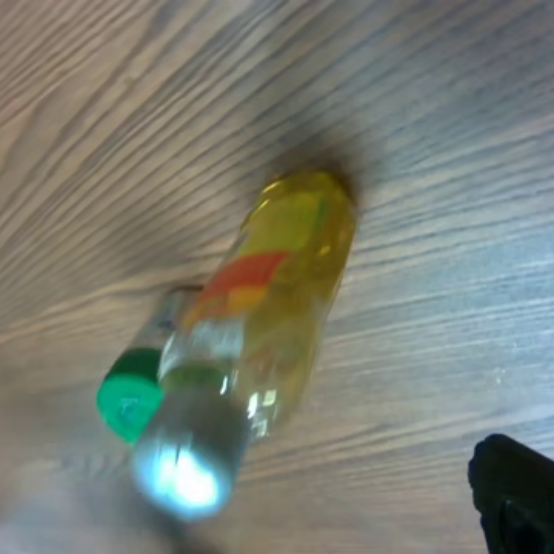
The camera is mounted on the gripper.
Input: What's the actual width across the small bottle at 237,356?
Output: About 47 millimetres
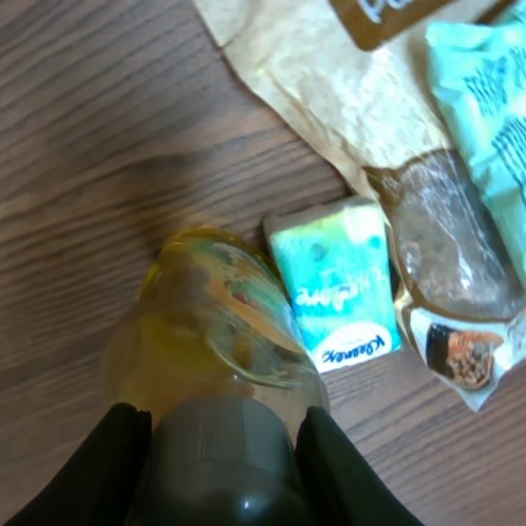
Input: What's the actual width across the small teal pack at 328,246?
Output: About 44 millimetres
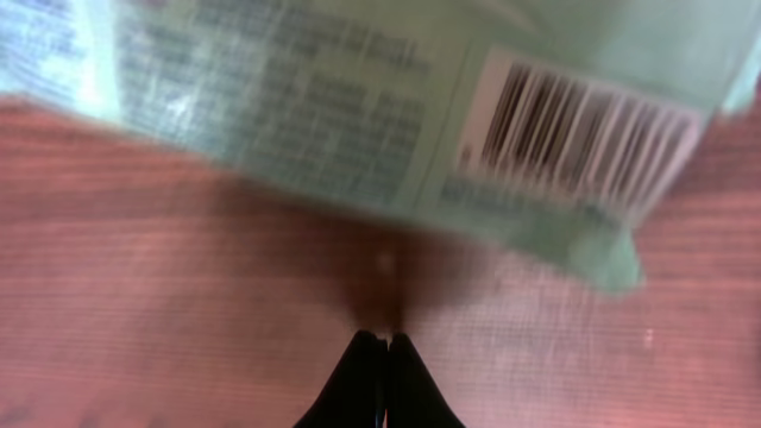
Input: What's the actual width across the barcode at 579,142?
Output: About 21 millimetres
